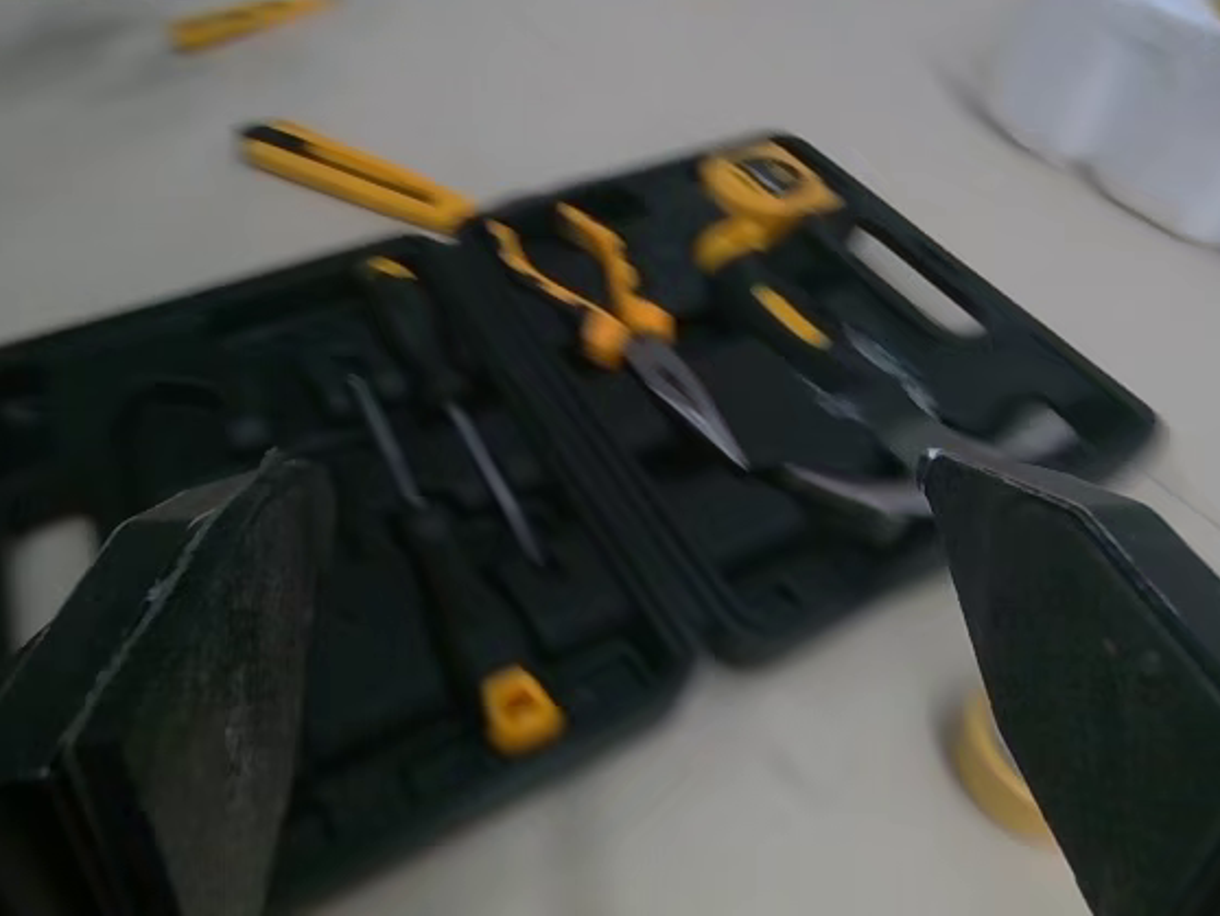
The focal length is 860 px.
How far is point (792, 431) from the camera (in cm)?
30.5
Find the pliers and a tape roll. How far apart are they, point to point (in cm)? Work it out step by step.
Pliers: pixel (630, 331), depth: about 33.4 cm
Tape roll: pixel (991, 774), depth: about 23.8 cm
Offset in the image plane: about 16.2 cm
Depth offset = 33.4 - 23.8 = 9.6 cm
Distance = sqrt(offset in the image plane^2 + depth offset^2) = sqrt(16.2^2 + 9.6^2) = 18.8 cm
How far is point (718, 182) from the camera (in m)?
0.400
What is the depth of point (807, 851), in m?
0.236
